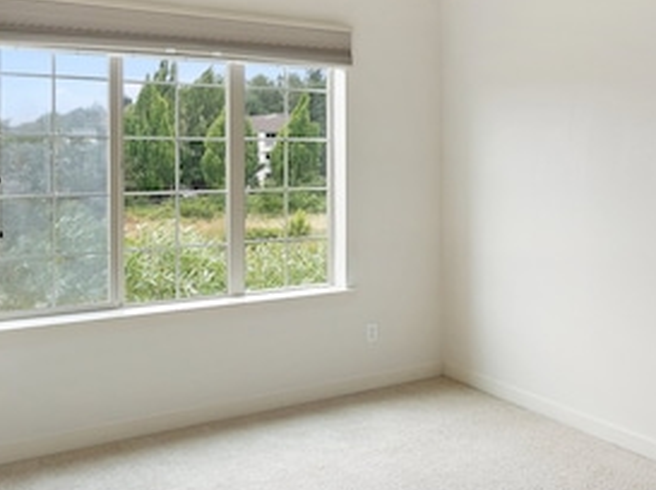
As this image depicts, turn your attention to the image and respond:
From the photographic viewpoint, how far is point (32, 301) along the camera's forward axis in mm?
3997

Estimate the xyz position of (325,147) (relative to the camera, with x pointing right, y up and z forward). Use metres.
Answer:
(0.00, 0.56, 4.61)

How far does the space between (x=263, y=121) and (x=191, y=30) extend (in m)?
0.65

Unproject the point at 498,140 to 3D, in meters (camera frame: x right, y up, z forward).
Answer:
(0.94, 0.57, 4.30)

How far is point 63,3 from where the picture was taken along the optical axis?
3731 mm

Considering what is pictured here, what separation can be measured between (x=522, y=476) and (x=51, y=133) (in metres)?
2.60

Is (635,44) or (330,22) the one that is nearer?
(635,44)

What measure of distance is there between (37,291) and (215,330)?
2.72ft

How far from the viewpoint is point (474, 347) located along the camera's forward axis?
4.64 m

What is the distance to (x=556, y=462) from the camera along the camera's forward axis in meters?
3.52

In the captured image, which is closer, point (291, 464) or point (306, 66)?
point (291, 464)

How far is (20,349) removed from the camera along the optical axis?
3.90 meters

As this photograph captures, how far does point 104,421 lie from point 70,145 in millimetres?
1289

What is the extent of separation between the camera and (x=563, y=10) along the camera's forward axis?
3.75 m

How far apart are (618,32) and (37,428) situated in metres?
3.15

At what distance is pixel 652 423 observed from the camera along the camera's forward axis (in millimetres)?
3490

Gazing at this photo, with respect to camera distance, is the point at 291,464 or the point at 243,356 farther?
the point at 243,356

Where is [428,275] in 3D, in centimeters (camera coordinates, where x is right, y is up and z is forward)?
(62, -17, 483)

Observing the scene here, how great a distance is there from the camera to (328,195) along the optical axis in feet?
15.2

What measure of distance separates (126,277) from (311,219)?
1011mm

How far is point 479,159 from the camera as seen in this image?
4460mm
